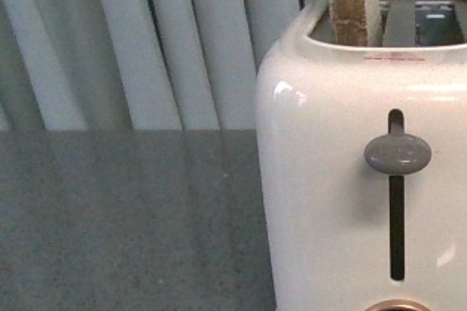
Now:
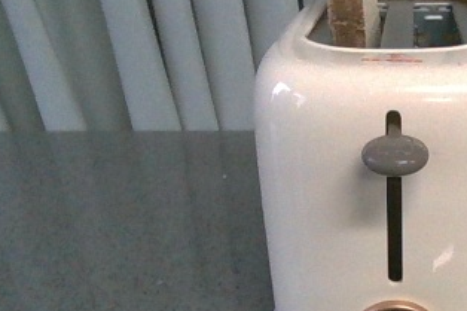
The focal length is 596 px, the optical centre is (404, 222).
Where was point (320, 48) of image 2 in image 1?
[322, 46]
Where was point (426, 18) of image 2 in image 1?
[427, 17]
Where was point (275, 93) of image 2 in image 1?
[277, 91]
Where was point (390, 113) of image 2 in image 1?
[392, 112]
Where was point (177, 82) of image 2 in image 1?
[178, 81]
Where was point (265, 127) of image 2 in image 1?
[267, 125]
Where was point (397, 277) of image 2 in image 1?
[399, 276]
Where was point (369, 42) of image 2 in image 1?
[371, 41]
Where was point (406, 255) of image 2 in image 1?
[408, 254]
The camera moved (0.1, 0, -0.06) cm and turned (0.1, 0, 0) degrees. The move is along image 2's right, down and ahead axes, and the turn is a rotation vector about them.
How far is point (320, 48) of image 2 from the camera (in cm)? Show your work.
Match in image 1: (322, 46)
Lens distortion: small
With the camera's turn undone = (322, 46) rotated by (-0.1, 0, 0) degrees = (322, 47)
Shift in x = 322 − 320 = 2 px, too small to triangulate
Depth by eye ≈ 25.1 cm
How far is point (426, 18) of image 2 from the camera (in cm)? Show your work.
Match in image 1: (427, 17)
Lens distortion: small
With the camera's turn undone = (427, 17) rotated by (-0.1, 0, 0) degrees = (427, 18)
Shift in x = 427 − 426 = 1 px, too small to triangulate
Depth by eye ≈ 38.8 cm
